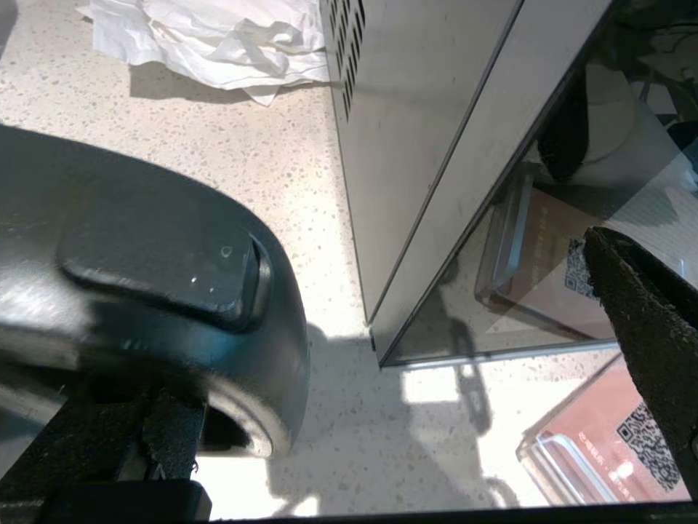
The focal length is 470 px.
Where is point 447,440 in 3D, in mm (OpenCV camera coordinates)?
(57, 103, 264)

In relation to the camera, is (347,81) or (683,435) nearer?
(683,435)

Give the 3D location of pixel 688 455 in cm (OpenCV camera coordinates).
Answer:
(5.8, 3.3, 7.5)

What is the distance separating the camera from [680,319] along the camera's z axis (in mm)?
82

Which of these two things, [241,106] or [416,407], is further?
[241,106]

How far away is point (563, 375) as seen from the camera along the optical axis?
28.9cm

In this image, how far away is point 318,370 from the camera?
0.272 m

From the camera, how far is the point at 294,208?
32.2cm

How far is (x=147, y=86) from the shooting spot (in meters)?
0.348

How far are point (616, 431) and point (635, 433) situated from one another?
0.042 feet

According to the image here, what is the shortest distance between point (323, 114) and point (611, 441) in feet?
0.955

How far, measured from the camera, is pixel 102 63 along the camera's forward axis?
350 millimetres

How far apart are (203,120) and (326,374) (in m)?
0.203

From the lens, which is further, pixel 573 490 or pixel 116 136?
pixel 116 136

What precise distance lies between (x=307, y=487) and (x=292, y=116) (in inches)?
10.00

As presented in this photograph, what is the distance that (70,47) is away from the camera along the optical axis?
13.86 inches

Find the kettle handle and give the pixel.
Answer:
(127, 247)

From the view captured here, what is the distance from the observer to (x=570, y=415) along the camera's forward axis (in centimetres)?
25.6
